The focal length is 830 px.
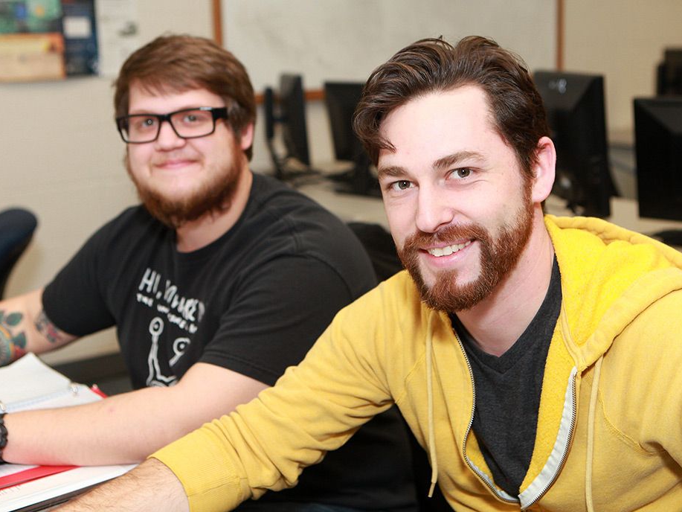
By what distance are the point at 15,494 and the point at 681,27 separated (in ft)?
16.2

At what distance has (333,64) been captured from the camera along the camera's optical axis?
4118mm

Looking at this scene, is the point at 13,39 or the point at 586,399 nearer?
the point at 586,399

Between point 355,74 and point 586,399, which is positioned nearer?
point 586,399

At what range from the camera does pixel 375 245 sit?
1837 mm

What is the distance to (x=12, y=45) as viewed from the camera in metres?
3.35

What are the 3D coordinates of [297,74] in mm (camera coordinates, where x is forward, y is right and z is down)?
(3967, -207, -872)

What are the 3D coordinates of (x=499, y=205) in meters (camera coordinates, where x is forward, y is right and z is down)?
(1.09, 0.21, -0.07)

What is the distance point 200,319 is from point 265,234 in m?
0.20

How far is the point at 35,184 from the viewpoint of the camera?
11.6 ft

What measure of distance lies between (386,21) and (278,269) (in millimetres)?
2981

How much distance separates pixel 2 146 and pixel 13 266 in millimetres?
1024

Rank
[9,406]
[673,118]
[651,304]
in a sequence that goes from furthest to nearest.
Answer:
[673,118] > [9,406] > [651,304]

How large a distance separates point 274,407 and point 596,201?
171 cm

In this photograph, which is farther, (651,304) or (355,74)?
(355,74)

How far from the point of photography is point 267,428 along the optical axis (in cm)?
124

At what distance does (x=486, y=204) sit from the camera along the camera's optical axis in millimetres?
1083

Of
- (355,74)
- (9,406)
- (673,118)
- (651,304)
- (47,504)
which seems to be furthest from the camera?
(355,74)

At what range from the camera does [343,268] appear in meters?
1.52

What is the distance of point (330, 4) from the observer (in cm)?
402

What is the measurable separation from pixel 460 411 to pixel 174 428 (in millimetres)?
473

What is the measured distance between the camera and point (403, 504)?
1.52 meters

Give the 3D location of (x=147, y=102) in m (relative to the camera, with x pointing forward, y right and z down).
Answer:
(1.68, -0.39, -0.31)
